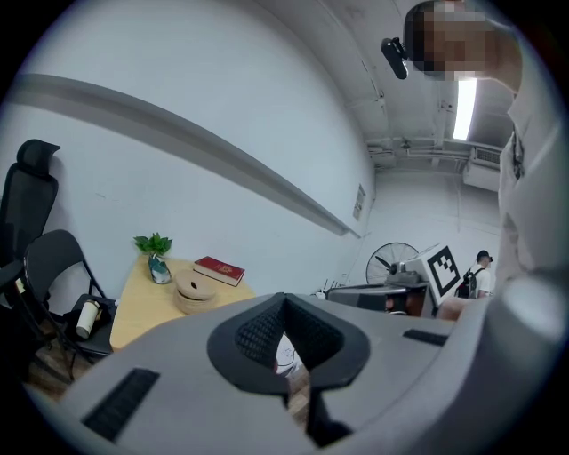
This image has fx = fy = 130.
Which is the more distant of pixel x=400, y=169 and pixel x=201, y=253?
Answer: pixel x=400, y=169
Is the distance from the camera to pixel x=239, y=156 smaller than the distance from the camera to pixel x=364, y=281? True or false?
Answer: true
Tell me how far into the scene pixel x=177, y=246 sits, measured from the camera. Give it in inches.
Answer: 27.8 inches
